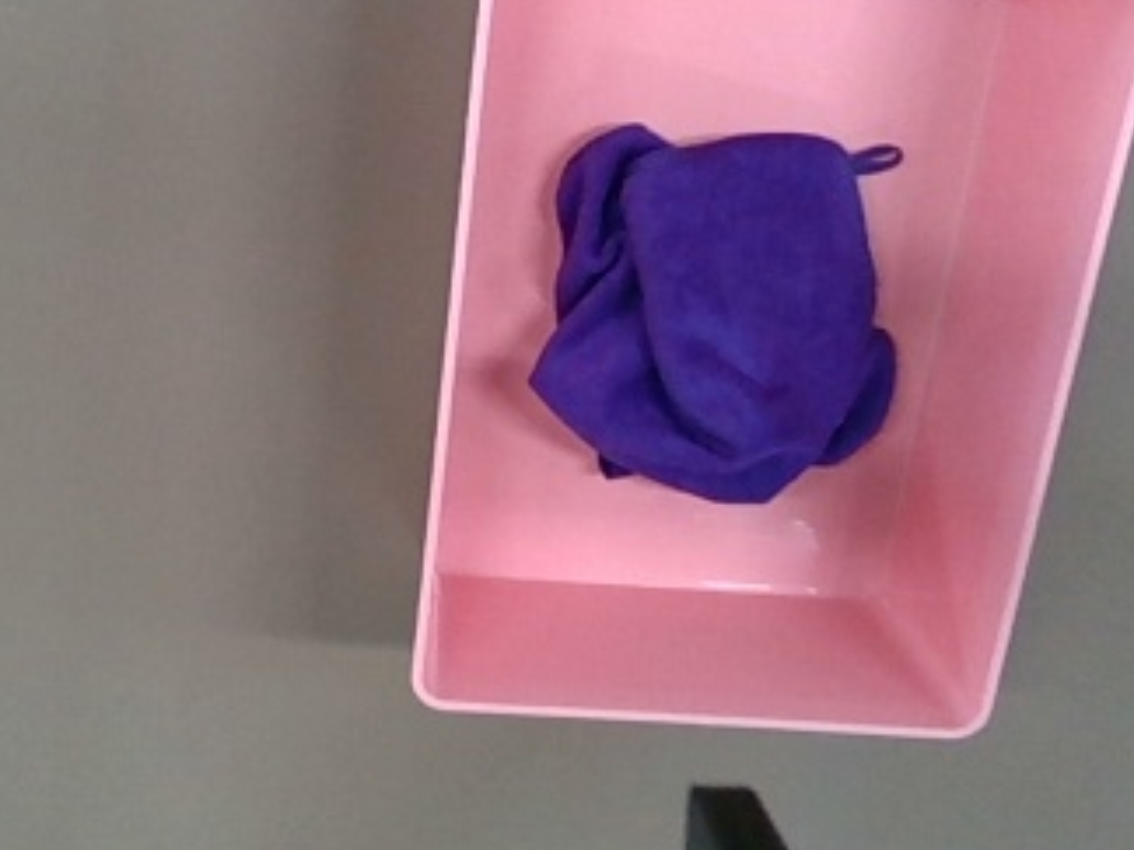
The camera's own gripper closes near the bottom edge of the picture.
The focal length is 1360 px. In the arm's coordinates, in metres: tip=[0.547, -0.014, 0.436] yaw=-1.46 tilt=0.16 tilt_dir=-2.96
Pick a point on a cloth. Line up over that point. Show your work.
Cloth: pixel (719, 358)
Spot straight below the gripper: (342, 185)
Gap right in the picture ≈ 0.157 m
Gap up in the picture ≈ -0.069 m
Picture right, in the arm's axes = (cos(yaw), sin(yaw)) = (cos(-1.46), sin(-1.46)) = (0.111, -0.994)
Picture up, in the arm's axes = (-sin(yaw), cos(yaw)) = (0.994, 0.111)
Move = gap right × picture right + gap up × picture up = 0.157 × (0.111, -0.994) + (-0.069) × (0.994, 0.111) = (-0.051, -0.164) m
Goal = tip + move = (0.547, -0.014) + (-0.051, -0.164) = (0.496, -0.178) m
Length of the move = √((-0.051)² + (-0.164)²) = 0.172 m
Lined up to begin with (within 0.02 m)? 0.172 ≥ 0.02, so no
